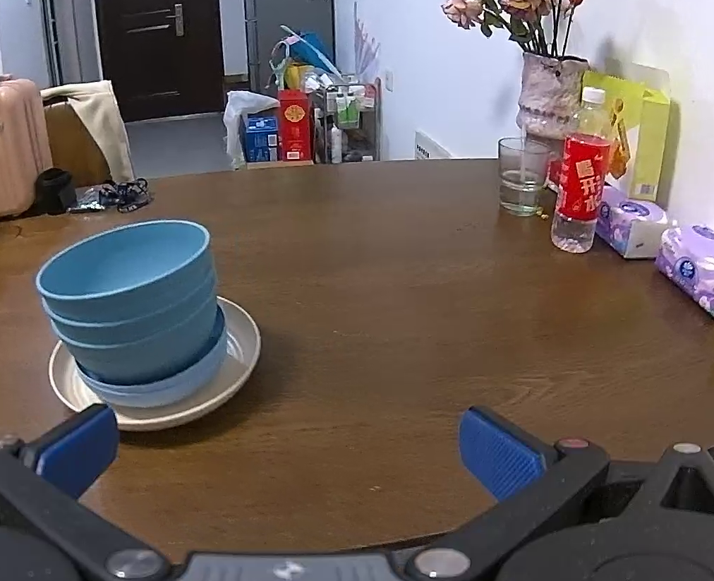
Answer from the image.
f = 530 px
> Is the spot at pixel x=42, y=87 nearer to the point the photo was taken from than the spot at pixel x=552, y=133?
No.
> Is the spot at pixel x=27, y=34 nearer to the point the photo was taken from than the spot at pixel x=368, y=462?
No.
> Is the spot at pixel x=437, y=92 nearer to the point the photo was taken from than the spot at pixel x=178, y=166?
Yes.
